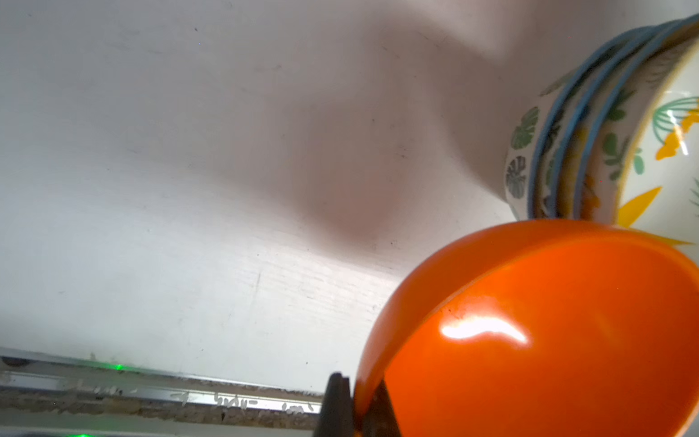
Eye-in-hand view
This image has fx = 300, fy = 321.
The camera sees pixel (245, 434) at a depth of 20 centimetres.
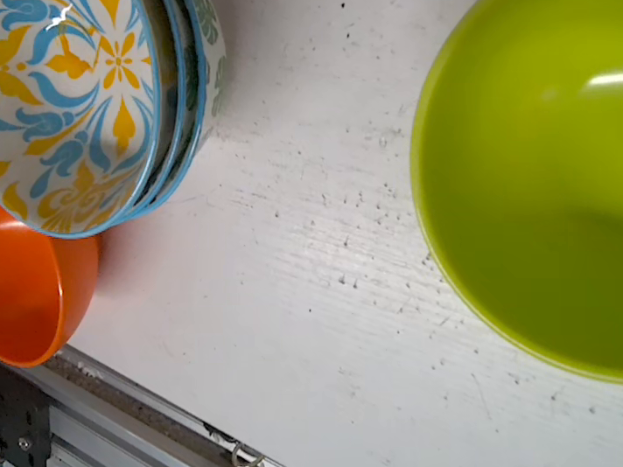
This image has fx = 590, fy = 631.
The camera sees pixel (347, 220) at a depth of 26 centimetres.
